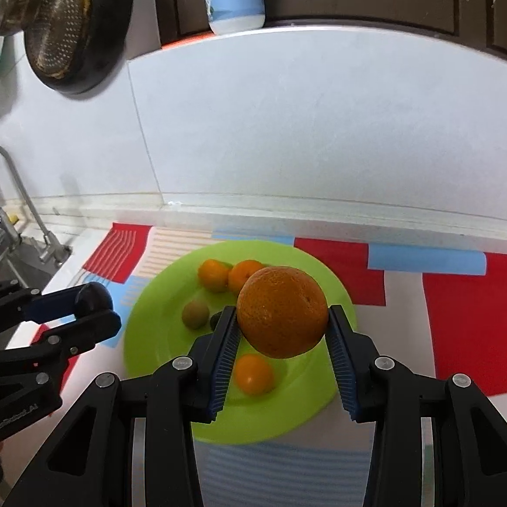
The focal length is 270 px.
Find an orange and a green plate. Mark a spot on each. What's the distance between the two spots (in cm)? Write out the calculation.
Orange: pixel (282, 305), depth: about 9.9 cm
Green plate: pixel (158, 336), depth: about 22.8 cm
Gap in the image plane: about 13.7 cm
Depth gap = 22.8 - 9.9 = 12.9 cm
Total distance = sqrt(gap in the image plane^2 + depth gap^2) = sqrt(13.7^2 + 12.9^2) = 18.8 cm
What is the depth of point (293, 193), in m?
0.299
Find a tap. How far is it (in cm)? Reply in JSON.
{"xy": [54, 250], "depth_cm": 33.6}
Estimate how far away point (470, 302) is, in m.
0.236
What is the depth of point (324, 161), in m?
0.265
